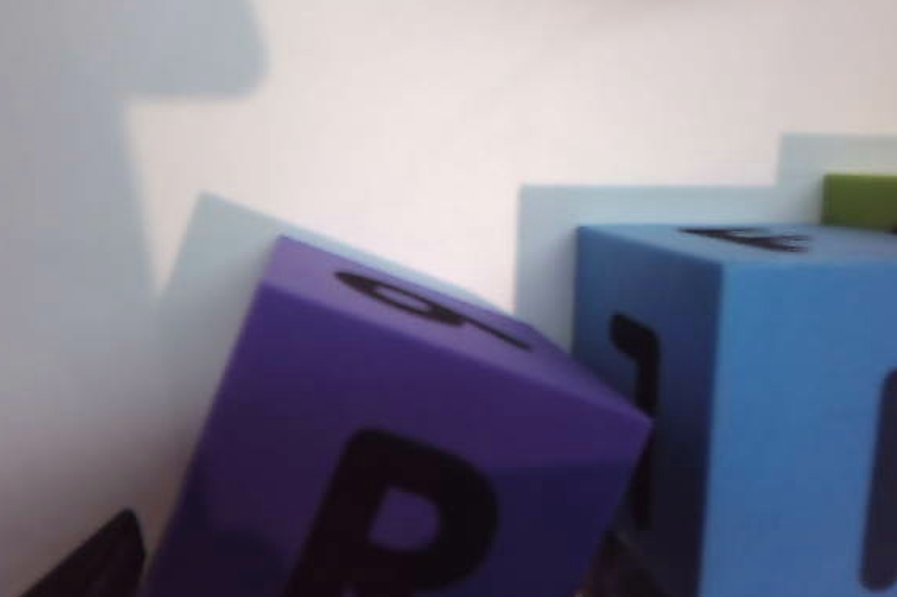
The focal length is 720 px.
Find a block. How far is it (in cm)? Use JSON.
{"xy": [409, 466], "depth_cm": 8.2}
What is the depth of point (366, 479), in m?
0.081
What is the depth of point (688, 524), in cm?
9.5
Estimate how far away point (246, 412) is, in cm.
7.9
